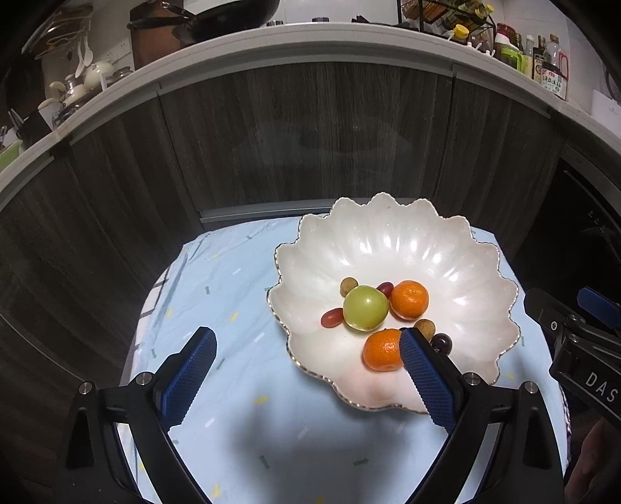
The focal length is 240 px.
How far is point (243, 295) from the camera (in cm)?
30.5
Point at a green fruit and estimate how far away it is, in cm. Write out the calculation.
Pixel: (365, 305)
Opposite edges: (354, 328), (375, 288)
Apparent span = sqrt((375 - 354)^2 + (328 - 288)^2) = 45 px
True span: about 4.7 cm
Depth = focal length * true span / apparent span = 240 * 4.7 / 45 = 25.1 cm
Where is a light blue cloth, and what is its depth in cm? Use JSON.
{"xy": [266, 433], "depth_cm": 18.8}
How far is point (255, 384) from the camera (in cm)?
22.4
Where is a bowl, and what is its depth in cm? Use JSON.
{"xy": [376, 242], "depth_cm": 33.0}
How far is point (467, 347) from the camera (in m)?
0.216
